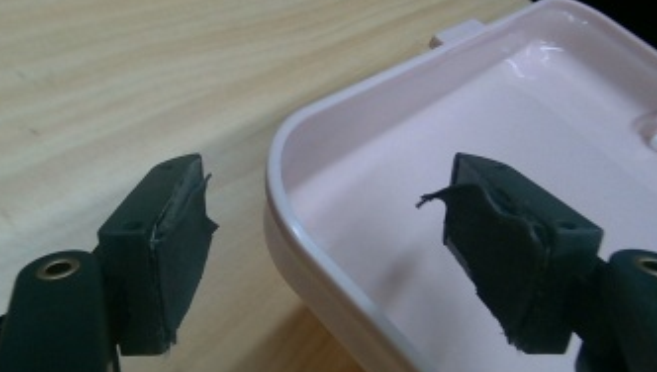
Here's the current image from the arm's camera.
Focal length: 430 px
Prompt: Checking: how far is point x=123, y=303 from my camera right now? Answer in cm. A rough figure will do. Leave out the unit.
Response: 7

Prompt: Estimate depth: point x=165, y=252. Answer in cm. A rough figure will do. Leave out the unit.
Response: 7

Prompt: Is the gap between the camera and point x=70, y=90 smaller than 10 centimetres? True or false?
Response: False.

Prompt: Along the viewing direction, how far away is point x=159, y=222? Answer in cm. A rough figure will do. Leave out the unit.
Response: 8

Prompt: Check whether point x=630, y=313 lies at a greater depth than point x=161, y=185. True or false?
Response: False.

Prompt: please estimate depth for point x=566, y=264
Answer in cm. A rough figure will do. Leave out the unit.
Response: 8

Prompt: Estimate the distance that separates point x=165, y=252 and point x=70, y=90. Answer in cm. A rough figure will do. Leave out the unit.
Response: 15

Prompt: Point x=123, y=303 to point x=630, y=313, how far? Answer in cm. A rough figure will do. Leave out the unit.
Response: 8

